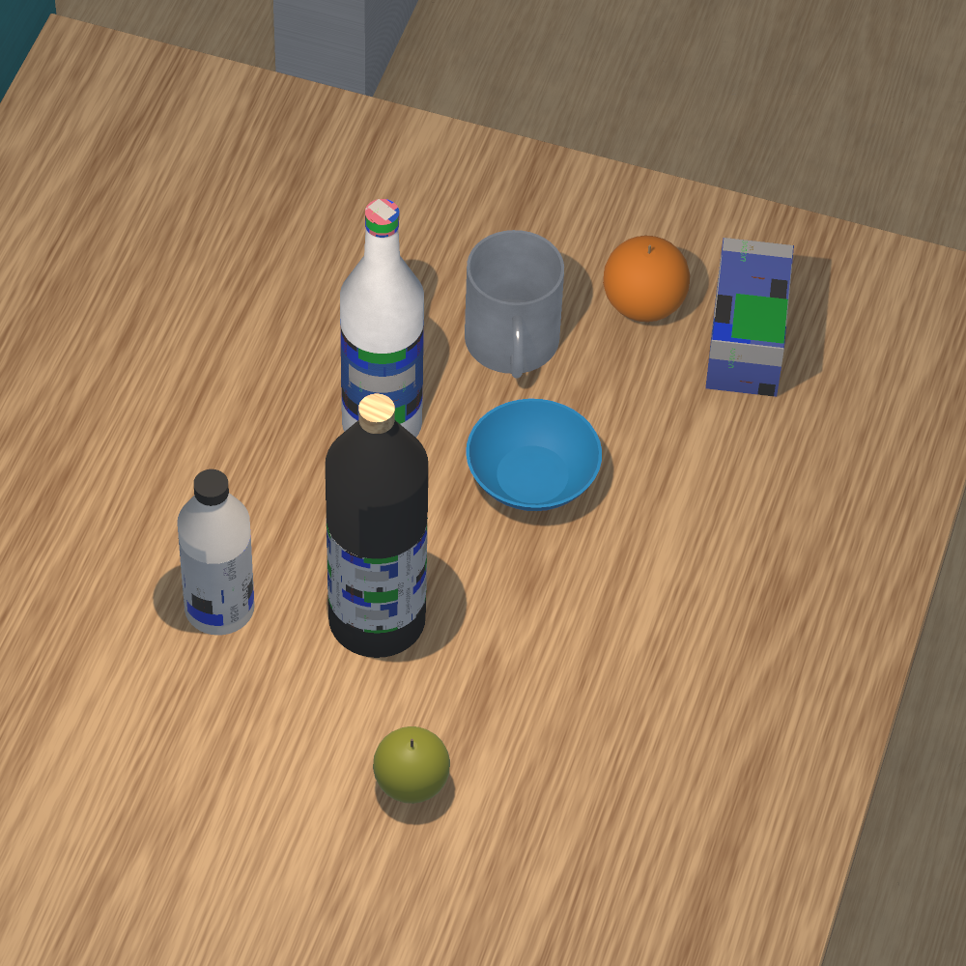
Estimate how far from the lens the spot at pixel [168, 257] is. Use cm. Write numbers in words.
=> three hundred twenty-seven centimetres
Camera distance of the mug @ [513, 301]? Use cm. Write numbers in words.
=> three hundred twenty-four centimetres
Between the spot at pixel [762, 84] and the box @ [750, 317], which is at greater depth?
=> the spot at pixel [762, 84]
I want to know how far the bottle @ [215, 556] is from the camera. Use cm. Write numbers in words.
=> two hundred ninety-one centimetres
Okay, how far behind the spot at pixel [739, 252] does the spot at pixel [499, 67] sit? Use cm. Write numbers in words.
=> one hundred thirty-one centimetres
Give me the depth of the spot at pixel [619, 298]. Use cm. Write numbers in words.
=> three hundred nineteen centimetres
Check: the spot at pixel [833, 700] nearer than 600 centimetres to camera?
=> yep
